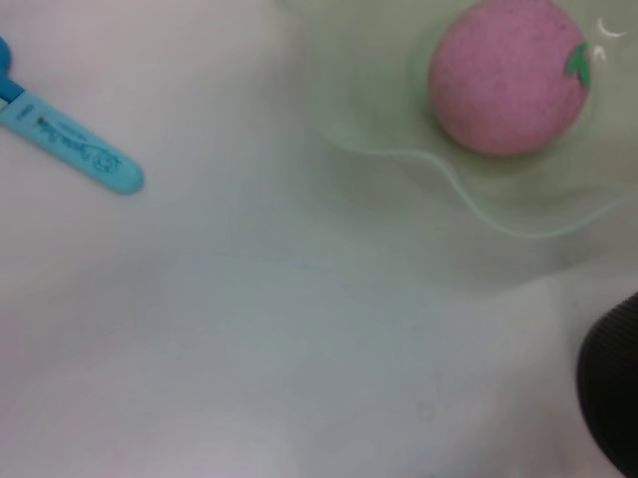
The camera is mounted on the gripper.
Q1. Which would the camera see as farther away: the surface at (538,410) or the surface at (510,172)?
A1. surface at (510,172)

Q2. Estimate how far from the lens the surface at (128,38) is. I need it in centimeters. Number only.
A2. 29.3

Q3. Which is farther out, the surface at (336,430) or the surface at (505,210)?
A3. surface at (505,210)

Q4. How far into the scene is the surface at (551,192), counting from the camera? I need it in centimeters. Number only.
A4. 26.7

Q5. The surface at (128,38) is how far from the surface at (12,150)? I need it in centimeters. Number only.
A5. 7.8

